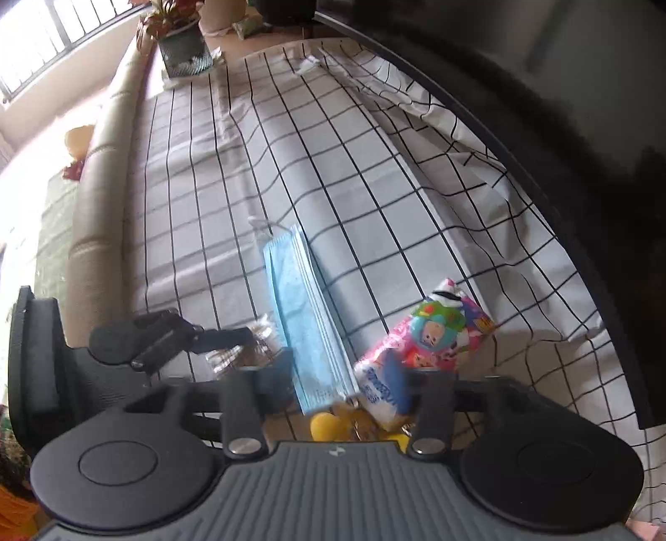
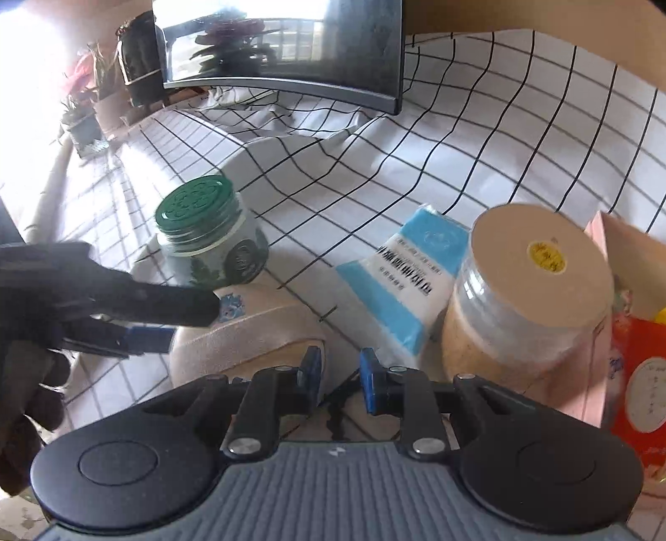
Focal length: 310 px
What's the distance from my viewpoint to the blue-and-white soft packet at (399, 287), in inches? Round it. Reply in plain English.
Around 7 inches.
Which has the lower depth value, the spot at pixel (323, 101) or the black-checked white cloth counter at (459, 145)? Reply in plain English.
It looks like the black-checked white cloth counter at (459, 145) is nearer.
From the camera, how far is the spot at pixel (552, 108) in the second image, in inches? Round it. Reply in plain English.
9 inches or so.
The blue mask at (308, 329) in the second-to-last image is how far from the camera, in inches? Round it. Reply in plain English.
10 inches.
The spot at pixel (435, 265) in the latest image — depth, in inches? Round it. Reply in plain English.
Looks like 7 inches.
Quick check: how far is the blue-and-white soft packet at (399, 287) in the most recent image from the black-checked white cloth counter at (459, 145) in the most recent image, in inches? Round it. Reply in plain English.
Straight line: 8 inches.
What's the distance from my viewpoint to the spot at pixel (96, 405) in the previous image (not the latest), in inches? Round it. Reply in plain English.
Roughly 5 inches.
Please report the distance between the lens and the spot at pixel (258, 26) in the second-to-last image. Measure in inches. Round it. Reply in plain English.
It's 22 inches away.
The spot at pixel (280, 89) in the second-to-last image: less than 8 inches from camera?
No
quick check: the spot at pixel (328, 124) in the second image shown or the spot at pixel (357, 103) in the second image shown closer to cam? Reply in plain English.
The spot at pixel (357, 103) in the second image shown sits closer.
